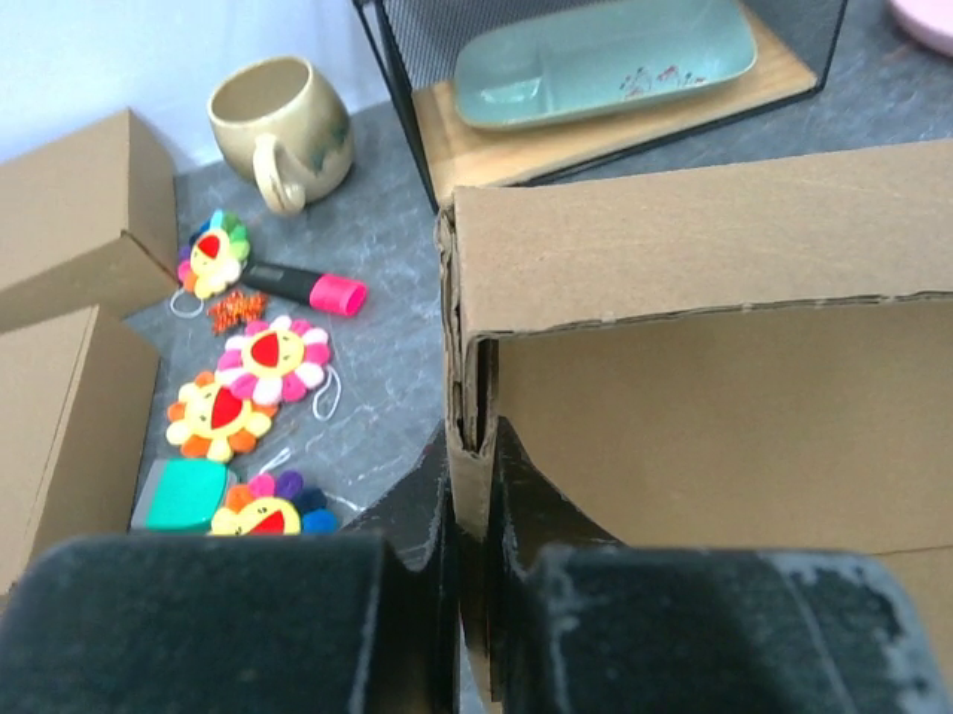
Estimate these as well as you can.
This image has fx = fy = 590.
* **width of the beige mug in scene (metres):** 0.10
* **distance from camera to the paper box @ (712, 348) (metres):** 0.17
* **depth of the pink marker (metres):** 0.40
